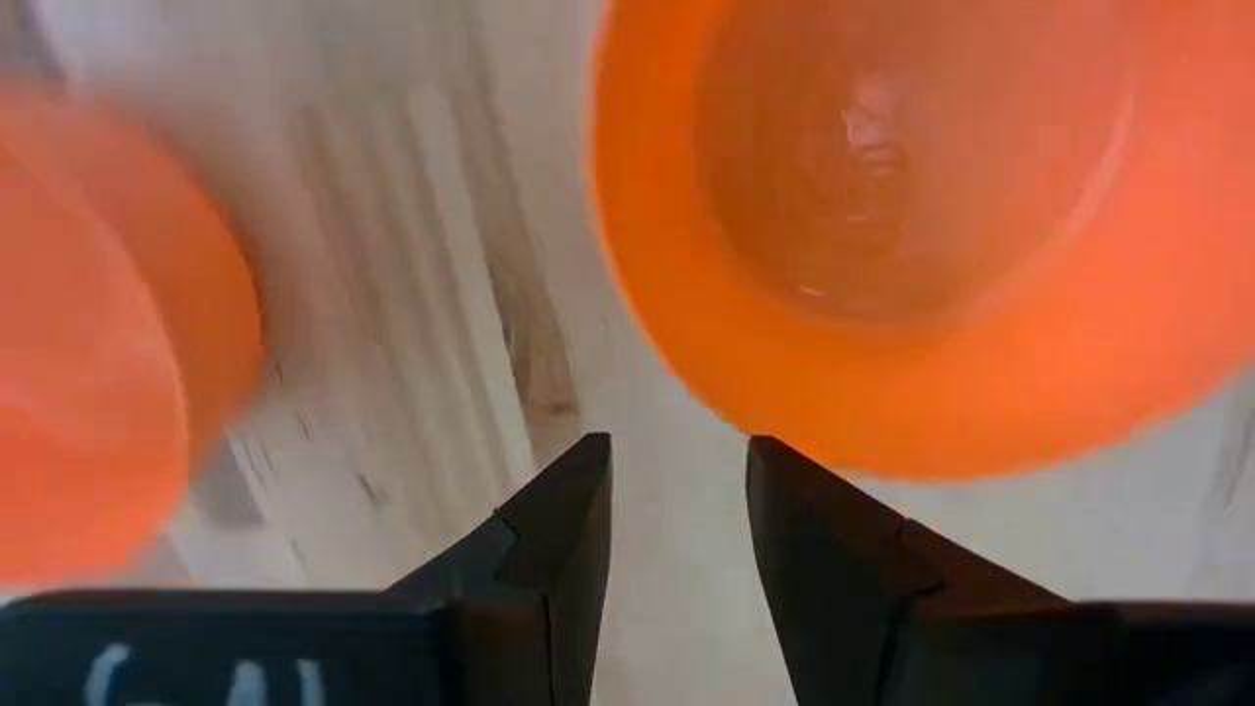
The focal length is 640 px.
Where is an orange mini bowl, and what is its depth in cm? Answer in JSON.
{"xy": [81, 459], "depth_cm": 17.4}
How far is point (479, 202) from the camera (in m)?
0.153
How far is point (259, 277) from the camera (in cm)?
16.4
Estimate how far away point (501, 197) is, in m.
0.152
